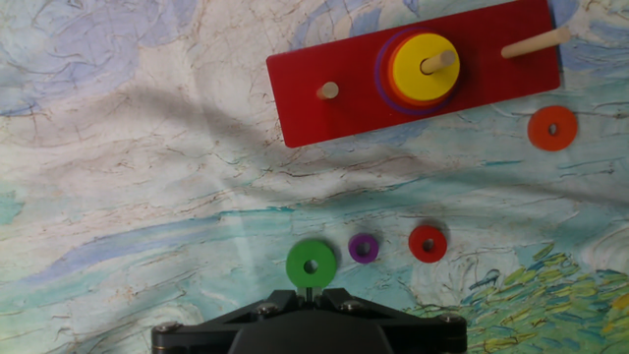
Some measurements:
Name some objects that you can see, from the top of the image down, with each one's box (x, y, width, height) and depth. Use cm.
1. red wooden peg board: [266, 0, 294, 148], 28.4 cm
2. purple ring: [374, 27, 84, 89], 27.7 cm
3. red ring: [378, 29, 75, 80], 26.7 cm
4. yellow ring: [392, 33, 68, 68], 25.3 cm
5. orange ring: [528, 106, 50, 45], 29.3 cm
6. red ring: [409, 225, 38, 39], 29.6 cm
7. purple ring: [348, 233, 31, 31], 29.5 cm
8. green ring: [286, 240, 51, 48], 29.4 cm

